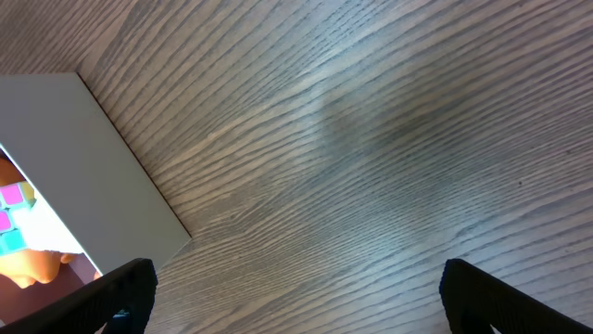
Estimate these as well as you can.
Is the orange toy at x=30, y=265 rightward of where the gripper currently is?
no
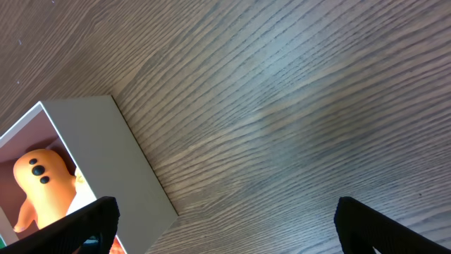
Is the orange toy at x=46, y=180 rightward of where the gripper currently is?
no
